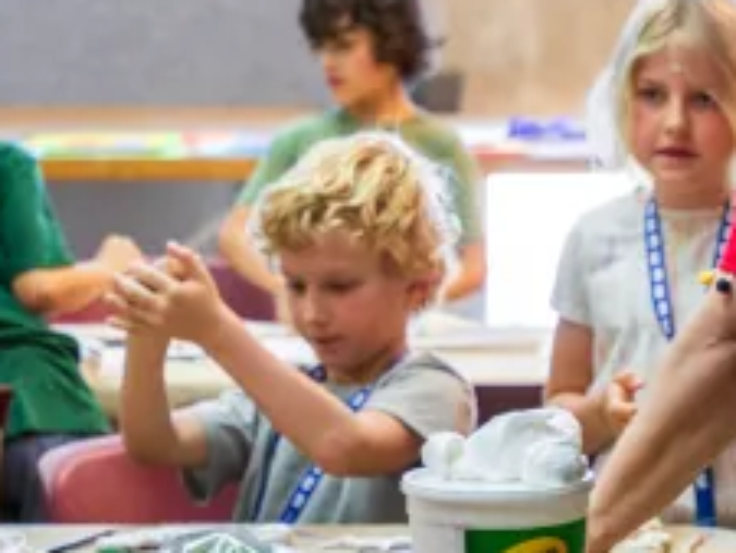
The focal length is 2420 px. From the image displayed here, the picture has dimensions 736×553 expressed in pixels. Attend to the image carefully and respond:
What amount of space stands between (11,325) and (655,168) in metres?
1.18

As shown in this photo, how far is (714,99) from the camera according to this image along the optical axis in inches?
104

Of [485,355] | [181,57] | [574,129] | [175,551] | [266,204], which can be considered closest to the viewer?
[175,551]

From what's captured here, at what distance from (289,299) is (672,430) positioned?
0.83 meters

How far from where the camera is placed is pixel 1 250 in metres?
3.52

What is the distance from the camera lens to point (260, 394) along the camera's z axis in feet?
7.90

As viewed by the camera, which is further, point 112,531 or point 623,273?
point 623,273

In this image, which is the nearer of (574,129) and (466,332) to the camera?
(466,332)

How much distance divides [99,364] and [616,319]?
1293 mm

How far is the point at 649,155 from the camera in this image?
2.69 m

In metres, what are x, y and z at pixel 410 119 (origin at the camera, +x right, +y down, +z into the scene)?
(0.08, -0.30, 4.58)

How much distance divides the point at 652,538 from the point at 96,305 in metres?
2.60

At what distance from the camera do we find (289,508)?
2575 mm

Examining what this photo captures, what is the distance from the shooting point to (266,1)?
9385 millimetres

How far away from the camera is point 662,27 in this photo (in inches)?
105

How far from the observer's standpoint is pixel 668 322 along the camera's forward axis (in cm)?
267

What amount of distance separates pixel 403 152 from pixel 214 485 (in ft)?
1.40

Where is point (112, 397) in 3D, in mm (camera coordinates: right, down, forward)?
(-386, 183, 3672)

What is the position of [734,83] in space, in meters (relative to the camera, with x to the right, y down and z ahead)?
(0.40, -0.21, 2.65)

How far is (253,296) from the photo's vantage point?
4648 millimetres

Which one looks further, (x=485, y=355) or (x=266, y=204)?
(x=485, y=355)

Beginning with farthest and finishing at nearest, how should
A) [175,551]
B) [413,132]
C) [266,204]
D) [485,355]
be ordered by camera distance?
[413,132] → [485,355] → [266,204] → [175,551]

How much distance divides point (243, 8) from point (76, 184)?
1.70 meters
